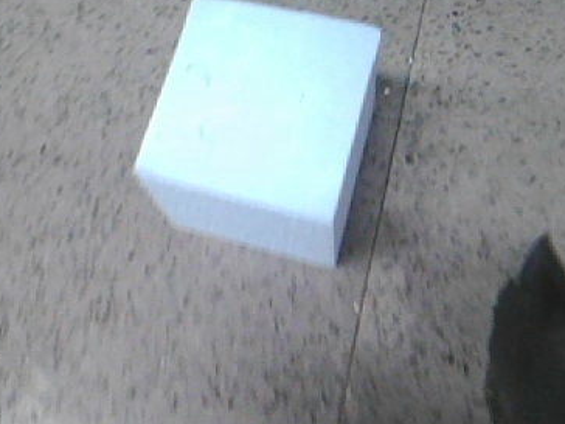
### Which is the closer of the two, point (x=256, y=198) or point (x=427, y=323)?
Point (x=256, y=198)

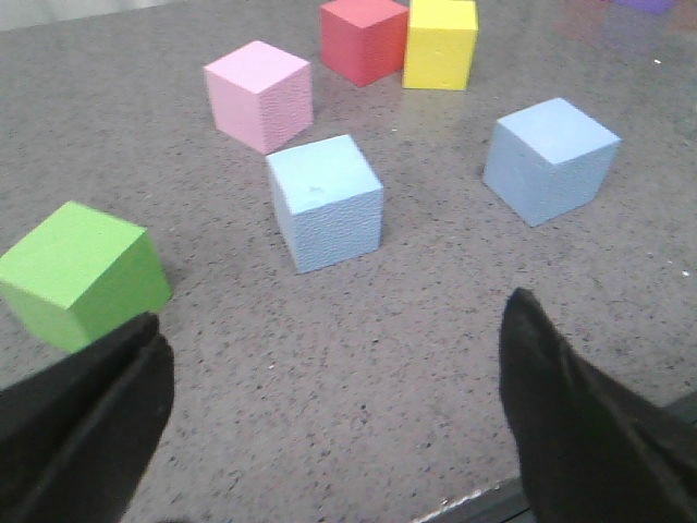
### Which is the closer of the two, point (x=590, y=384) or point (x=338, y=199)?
Point (x=590, y=384)

